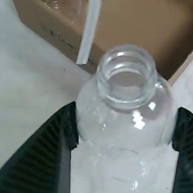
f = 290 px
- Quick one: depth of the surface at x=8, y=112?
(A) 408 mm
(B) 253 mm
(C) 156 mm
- B
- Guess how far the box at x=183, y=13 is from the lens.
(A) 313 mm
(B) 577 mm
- A
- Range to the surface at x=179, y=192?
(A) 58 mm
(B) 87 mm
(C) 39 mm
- B
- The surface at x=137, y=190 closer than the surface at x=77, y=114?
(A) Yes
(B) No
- B
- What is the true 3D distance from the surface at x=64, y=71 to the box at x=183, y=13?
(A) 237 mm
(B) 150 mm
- B
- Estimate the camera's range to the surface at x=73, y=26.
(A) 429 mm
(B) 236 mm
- B
